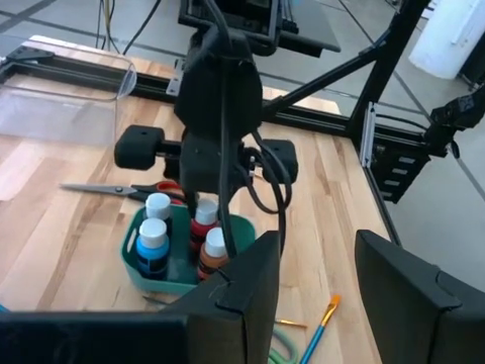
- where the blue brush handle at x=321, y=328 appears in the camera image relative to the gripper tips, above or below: below
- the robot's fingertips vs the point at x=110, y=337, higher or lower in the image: higher
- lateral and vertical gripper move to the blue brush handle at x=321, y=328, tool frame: right by 3 centimeters / down by 26 centimeters
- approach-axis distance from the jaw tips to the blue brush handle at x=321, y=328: 24 centimeters
